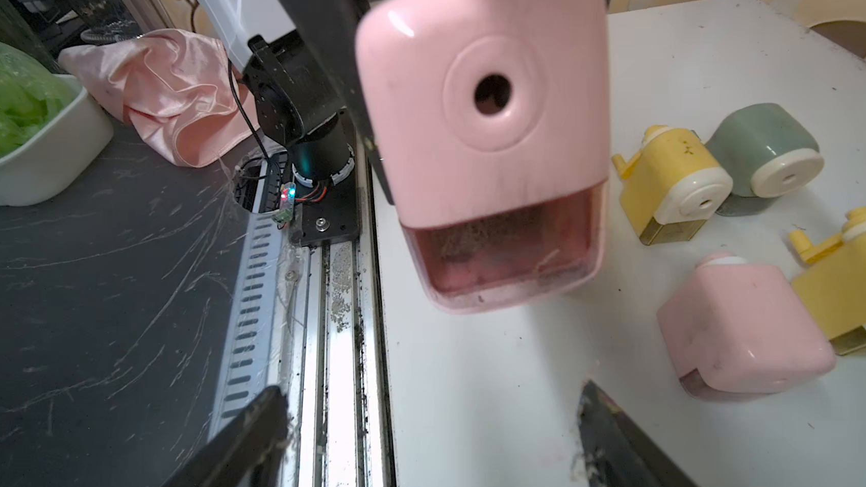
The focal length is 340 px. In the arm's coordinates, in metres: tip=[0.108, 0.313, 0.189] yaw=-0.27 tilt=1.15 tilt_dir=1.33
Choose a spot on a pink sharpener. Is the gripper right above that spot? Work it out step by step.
Pink sharpener: at (481, 51)
Where the gripper would land: (448, 474)
Offset right in the image ≈ 0.013 m
Offset up in the image ≈ 0.045 m
Image right, in the arm's axes = (cos(yaw), sin(yaw)) = (cos(-0.27), sin(-0.27)) = (0.964, -0.267)
Image up, in the arm's axes = (-sin(yaw), cos(yaw)) = (0.267, 0.964)
Move = offset right × image right + offset up × image up = 0.013 × (0.964, -0.267) + 0.045 × (0.267, 0.964) = (0.025, 0.040) m
Goal = tip + move = (0.108, 0.313) + (0.025, 0.040) = (0.133, 0.353) m
Length of the move = √(0.025² + 0.040²) = 0.047 m
Lined up (within 0.02 m)? 0.047 ≥ 0.02, so no
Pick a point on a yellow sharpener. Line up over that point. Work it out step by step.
Yellow sharpener: at (675, 180)
Where the gripper would land: (448, 474)
Offset right in the image ≈ 0.189 m
Offset up in the image ≈ 0.178 m
Image right, in the arm's axes = (cos(yaw), sin(yaw)) = (cos(-0.27), sin(-0.27)) = (0.964, -0.267)
Image up, in the arm's axes = (-sin(yaw), cos(yaw)) = (0.267, 0.964)
Move = offset right × image right + offset up × image up = 0.189 × (0.964, -0.267) + 0.178 × (0.267, 0.964) = (0.230, 0.121) m
Goal = tip + move = (0.108, 0.313) + (0.230, 0.121) = (0.338, 0.434) m
Length of the move = √(0.230² + 0.121²) = 0.260 m
Already lined up (within 0.02 m)? 0.260 ≥ 0.02, so no
